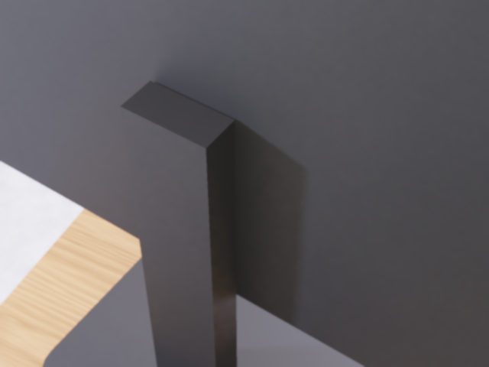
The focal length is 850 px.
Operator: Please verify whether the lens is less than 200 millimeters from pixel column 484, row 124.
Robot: Nope
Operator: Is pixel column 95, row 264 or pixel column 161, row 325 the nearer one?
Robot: Pixel column 161, row 325
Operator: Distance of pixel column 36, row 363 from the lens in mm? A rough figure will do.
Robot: Roughly 659 millimeters
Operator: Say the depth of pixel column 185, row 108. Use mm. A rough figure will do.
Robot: Roughly 443 millimeters
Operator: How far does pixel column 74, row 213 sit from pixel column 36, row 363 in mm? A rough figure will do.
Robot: Roughly 1262 millimeters
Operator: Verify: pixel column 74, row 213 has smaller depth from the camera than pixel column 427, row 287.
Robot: Nope
